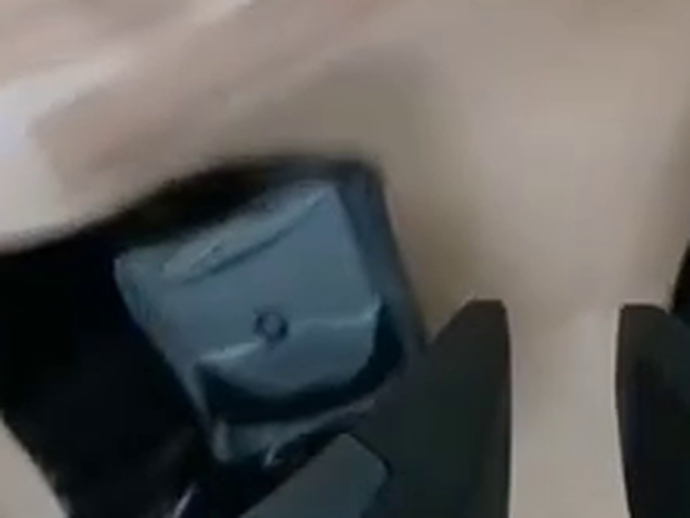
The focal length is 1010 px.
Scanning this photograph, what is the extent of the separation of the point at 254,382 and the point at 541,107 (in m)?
0.079

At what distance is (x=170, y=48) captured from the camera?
0.695ft

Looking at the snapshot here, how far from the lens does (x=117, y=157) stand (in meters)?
0.225

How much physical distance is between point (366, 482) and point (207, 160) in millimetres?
160

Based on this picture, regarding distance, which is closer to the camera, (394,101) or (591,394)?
(394,101)

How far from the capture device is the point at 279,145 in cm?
21.7

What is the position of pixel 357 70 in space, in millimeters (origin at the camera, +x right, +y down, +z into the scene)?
(3, -39, 206)

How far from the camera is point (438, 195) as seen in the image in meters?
0.215

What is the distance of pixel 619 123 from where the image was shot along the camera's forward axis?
0.201 m

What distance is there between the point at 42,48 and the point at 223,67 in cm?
3.8

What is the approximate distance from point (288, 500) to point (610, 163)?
15.4 cm

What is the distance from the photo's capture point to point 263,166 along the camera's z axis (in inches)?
8.48

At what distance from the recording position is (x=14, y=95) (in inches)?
8.78

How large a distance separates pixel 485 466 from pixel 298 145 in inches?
5.84

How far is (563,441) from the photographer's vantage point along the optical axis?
0.772ft

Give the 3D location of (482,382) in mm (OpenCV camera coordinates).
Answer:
(12, 10, 85)

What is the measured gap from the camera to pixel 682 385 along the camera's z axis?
3.24 inches

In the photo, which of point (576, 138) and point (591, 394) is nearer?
point (576, 138)

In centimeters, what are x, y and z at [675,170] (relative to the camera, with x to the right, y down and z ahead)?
(6.9, -1.8, 20.3)
